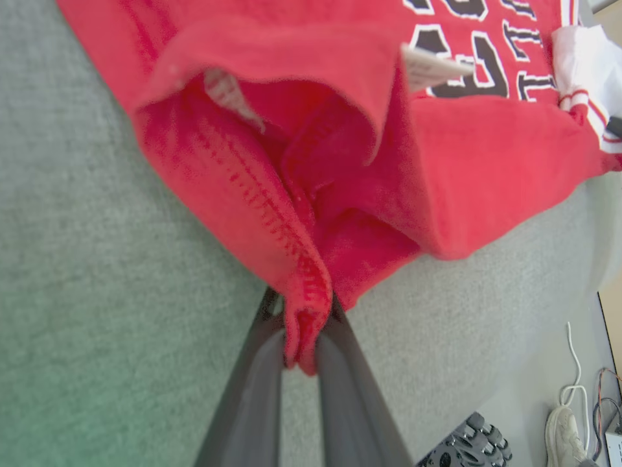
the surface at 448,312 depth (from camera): 0.164 m.
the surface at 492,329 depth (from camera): 0.184 m.
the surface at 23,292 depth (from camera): 0.068 m.
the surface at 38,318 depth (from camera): 0.070 m.
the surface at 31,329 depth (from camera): 0.069 m.
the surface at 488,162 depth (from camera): 0.154 m.
